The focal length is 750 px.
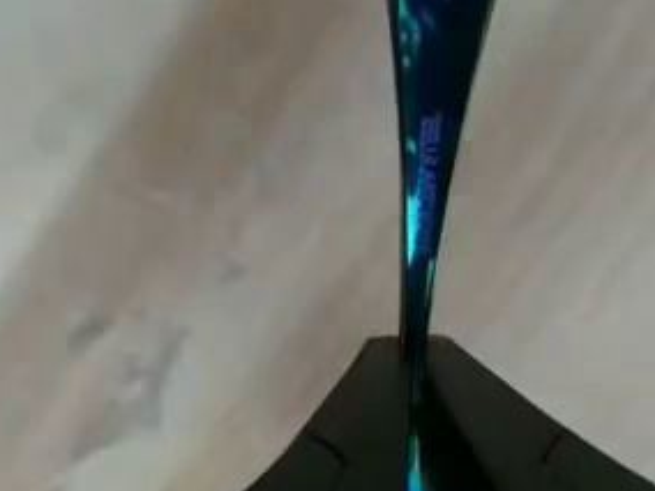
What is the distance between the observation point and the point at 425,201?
0.092m

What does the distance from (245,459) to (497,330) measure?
0.181 feet

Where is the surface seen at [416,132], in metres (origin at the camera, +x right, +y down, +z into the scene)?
(0.011, -0.014, 0.089)

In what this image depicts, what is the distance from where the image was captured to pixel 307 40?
0.114 m

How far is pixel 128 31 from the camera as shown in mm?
110

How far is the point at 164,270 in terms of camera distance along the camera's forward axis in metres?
0.128

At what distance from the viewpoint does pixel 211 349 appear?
0.446 ft

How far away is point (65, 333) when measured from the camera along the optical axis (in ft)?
0.429

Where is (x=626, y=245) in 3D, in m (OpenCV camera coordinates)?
(0.055, 0.000, 0.138)

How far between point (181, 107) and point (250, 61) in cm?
1.3

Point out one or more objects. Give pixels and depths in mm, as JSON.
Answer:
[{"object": "thin iridescent utensil", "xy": [423, 109], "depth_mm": 87}]

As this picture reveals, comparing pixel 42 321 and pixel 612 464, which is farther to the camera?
pixel 42 321

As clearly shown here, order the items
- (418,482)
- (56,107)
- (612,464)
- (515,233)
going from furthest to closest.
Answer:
(515,233) → (56,107) → (418,482) → (612,464)

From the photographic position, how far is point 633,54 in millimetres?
122

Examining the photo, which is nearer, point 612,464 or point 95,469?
point 612,464

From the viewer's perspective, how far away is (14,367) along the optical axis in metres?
0.133

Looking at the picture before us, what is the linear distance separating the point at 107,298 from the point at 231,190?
2.9 cm

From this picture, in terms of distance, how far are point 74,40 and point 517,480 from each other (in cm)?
8.7
